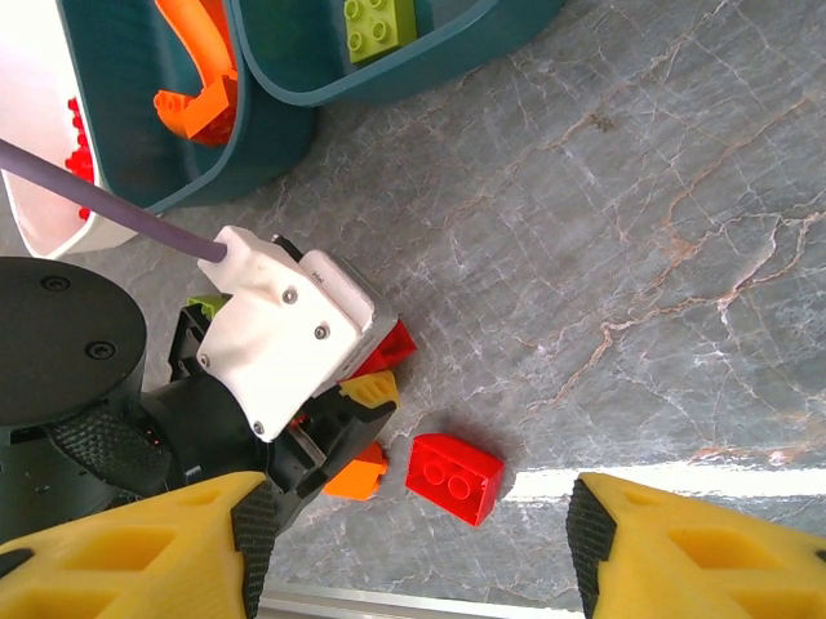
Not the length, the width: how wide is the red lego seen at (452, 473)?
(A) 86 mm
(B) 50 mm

B

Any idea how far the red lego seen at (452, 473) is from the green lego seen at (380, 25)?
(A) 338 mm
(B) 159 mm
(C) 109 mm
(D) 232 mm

D

